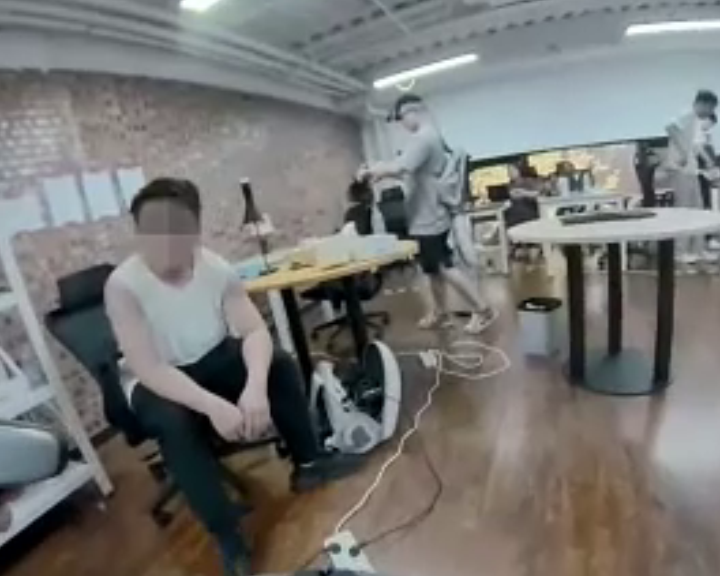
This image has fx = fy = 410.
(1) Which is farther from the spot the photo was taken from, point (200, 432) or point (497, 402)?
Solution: point (497, 402)
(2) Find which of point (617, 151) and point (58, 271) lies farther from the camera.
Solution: point (617, 151)
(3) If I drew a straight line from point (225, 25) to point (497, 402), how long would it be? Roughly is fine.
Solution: about 11 ft
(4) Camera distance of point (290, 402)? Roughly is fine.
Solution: about 5 ft
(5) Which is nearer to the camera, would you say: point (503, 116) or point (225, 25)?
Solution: point (225, 25)
